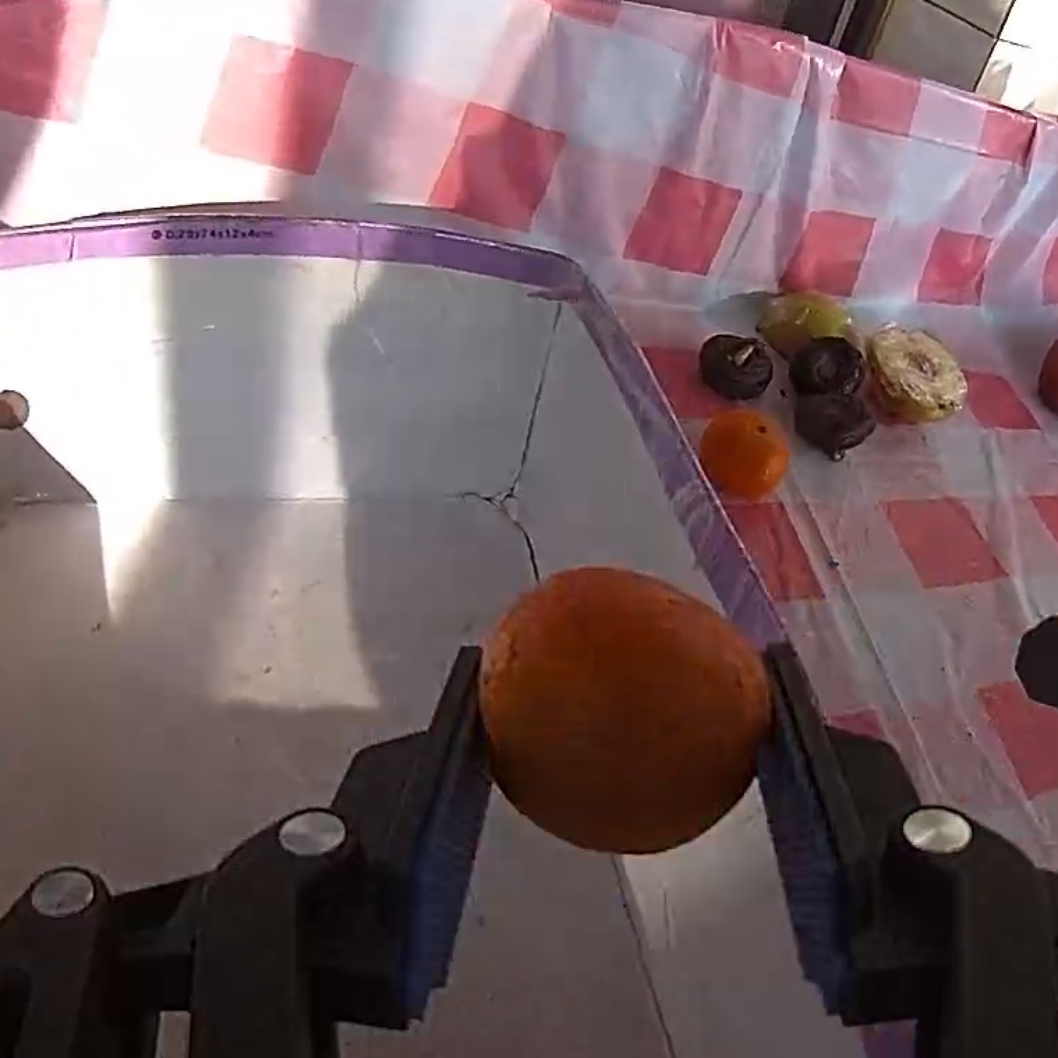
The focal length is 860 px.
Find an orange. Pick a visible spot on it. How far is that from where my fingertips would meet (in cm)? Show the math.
Where the fingertips would meet: pixel (627, 686), depth ≈ 13.1 cm
Orange: pixel (621, 699), depth ≈ 10.1 cm
Forward = object depth − fingertip depth = 10.1 − 13.1 = -3.0 cm
Right of the fingertips ≈ -0.1 cm
Down from the fingertips ≈ -0.6 cm
Distance = √(forward² + right² + down²) = √((-3.0)² + (-0.1)² + (-0.6)²) = 3.1 cm
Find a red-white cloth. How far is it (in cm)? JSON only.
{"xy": [706, 163], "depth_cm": 43.1}
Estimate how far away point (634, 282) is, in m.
0.463
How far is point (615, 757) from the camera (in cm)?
9.9
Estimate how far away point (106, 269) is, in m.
0.235
